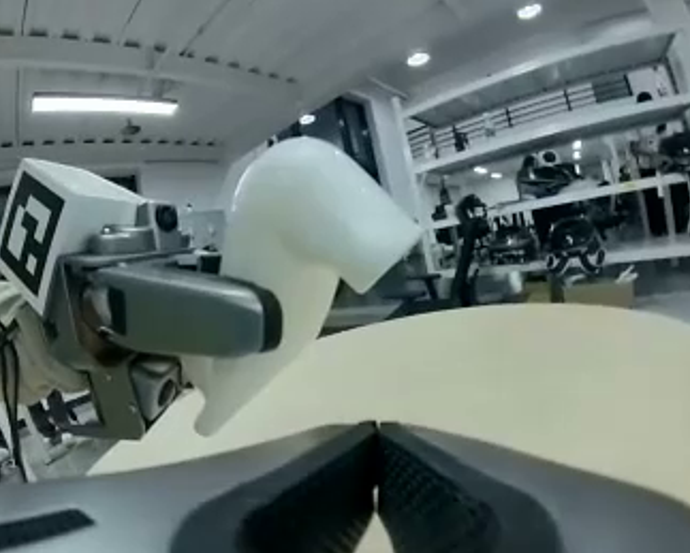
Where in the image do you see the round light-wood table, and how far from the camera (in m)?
[633, 402], 0.296 m

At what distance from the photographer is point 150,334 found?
12.5cm

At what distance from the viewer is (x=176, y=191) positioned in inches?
147.91

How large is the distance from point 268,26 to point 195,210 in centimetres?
218.8

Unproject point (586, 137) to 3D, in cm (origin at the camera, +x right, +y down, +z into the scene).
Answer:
(164.9, -95.7, 175.0)

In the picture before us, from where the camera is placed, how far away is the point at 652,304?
5.142 feet

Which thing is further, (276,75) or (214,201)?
(214,201)

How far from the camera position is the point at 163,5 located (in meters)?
1.597

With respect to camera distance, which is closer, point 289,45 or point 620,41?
point 620,41

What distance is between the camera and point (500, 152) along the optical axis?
1924 mm

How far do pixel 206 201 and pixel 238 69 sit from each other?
6.169 ft

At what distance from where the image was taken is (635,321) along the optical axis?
0.446m

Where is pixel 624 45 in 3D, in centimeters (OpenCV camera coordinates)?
(156.2, -131.6, 117.5)

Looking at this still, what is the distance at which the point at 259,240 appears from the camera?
0.428 feet

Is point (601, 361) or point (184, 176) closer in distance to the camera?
point (601, 361)

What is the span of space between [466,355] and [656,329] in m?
0.342

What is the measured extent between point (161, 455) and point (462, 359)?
530mm

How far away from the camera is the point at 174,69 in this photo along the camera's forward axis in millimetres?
2151
